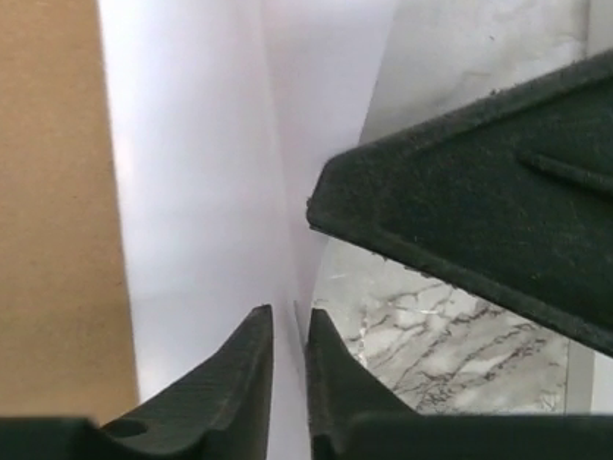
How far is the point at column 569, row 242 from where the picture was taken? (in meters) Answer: 0.093 m
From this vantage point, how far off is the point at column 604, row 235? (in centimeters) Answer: 9.1 cm
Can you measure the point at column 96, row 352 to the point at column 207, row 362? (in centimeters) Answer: 9.4 cm
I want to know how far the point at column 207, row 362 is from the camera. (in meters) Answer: 0.104 m
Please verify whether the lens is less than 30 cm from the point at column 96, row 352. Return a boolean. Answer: true
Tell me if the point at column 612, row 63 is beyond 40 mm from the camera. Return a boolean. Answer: true
